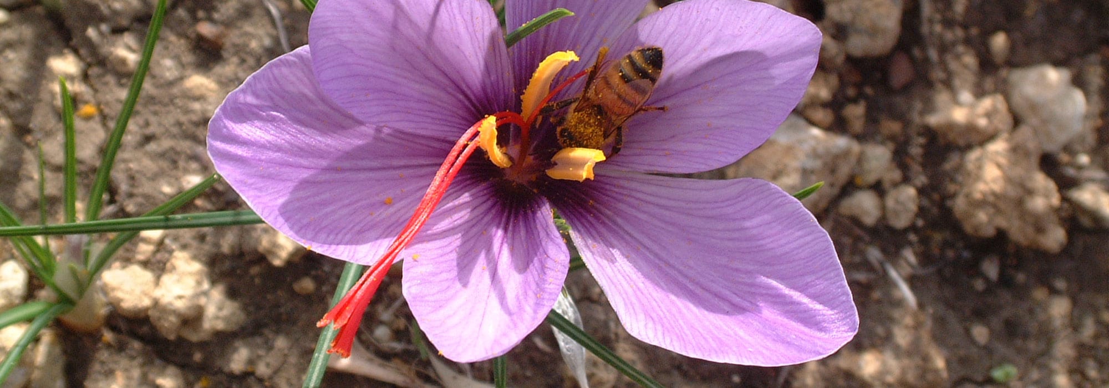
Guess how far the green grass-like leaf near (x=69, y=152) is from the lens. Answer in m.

0.119 m.

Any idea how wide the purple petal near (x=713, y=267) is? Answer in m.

0.020 m.

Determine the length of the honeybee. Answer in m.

0.015 m.

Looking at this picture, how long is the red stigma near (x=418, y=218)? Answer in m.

0.028 m.

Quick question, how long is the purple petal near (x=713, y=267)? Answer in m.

0.035 m.

